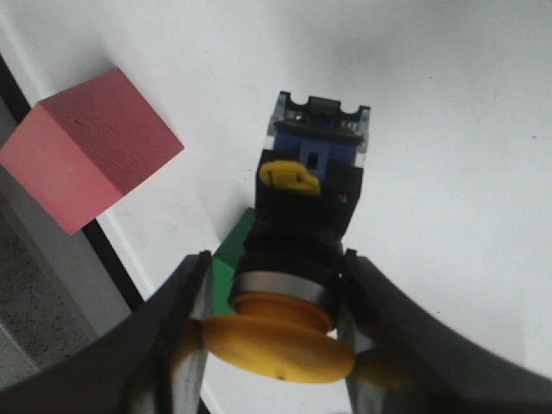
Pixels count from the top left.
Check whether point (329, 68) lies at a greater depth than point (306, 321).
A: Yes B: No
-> A
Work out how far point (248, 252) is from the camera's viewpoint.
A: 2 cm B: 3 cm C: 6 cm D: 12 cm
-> D
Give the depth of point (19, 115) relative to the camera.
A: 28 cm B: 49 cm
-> A
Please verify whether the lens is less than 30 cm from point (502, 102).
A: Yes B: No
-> A
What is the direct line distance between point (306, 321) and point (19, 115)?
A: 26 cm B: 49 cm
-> A
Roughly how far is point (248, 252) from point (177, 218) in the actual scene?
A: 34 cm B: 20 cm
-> B
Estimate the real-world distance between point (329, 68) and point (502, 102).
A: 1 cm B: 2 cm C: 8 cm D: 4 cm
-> C
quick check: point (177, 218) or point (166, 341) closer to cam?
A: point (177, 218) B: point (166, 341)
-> B
